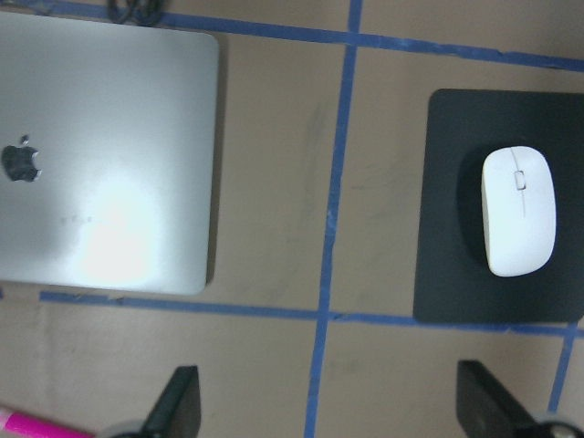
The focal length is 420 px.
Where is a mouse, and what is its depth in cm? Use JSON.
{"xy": [517, 182], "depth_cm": 34.9}
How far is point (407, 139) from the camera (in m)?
0.358
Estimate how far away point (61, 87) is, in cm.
33.1
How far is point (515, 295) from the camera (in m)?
0.391
